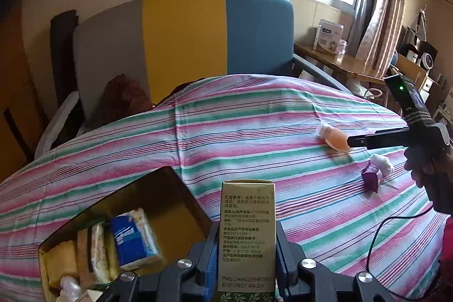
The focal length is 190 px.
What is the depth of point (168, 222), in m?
0.254
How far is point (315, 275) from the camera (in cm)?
6.6
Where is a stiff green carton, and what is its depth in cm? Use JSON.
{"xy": [247, 239], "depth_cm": 9.7}
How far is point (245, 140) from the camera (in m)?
0.379
